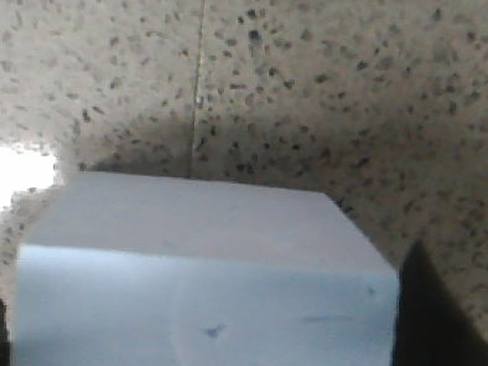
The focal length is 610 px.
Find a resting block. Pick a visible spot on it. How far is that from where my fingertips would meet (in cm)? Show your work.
Where the fingertips would meet: pixel (200, 339), depth ≈ 11.7 cm
Resting block: pixel (203, 325), depth ≈ 9.6 cm
Forward = object depth - fingertip depth = 9.6 - 11.7 = -2.1 cm
Right of the fingertips ≈ 0.0 cm
Down from the fingertips ≈ -0.8 cm
Distance = √(forward² + right² + down²) = √((-2.1)² + 0.0² + (-0.8)²) = 2.2 cm
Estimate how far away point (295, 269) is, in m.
0.10
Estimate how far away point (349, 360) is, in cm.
9.7
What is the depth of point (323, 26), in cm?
14.5
